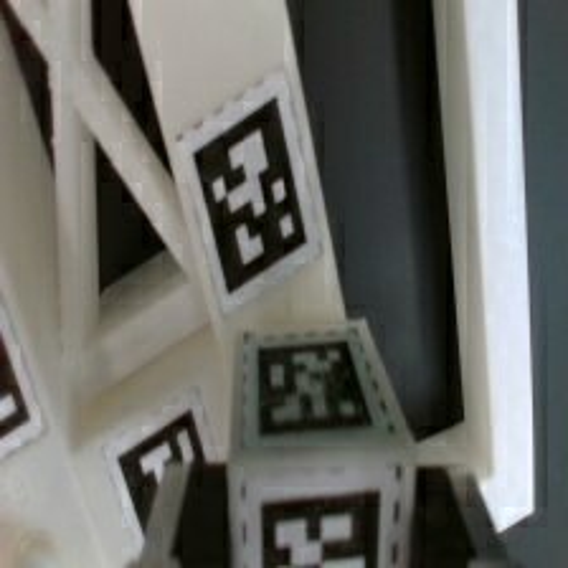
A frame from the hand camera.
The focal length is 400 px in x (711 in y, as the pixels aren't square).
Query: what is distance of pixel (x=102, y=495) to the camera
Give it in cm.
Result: 10.7 centimeters.
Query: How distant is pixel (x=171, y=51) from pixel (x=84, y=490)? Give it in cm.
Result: 6.9 centimeters.
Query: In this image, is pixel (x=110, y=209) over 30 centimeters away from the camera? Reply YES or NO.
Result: NO.
